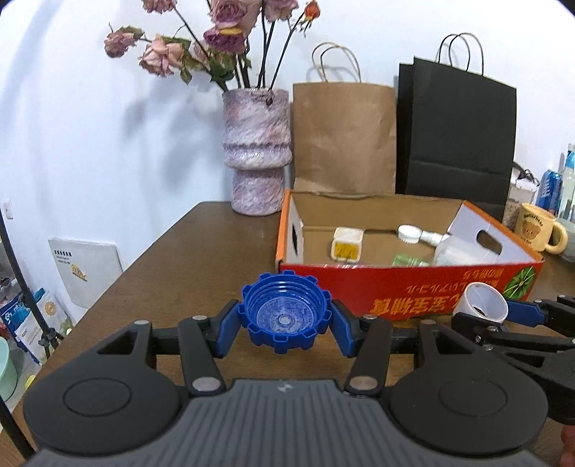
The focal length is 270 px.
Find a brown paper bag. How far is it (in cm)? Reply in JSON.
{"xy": [343, 137], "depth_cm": 49.3}
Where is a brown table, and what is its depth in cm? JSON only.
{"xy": [187, 252], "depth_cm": 39.7}
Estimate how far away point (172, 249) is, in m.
0.406
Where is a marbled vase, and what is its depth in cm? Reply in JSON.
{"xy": [256, 151], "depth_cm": 46.2}
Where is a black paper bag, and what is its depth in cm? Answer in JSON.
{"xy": [456, 137], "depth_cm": 41.4}
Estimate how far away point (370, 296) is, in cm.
24.0
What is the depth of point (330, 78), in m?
0.500
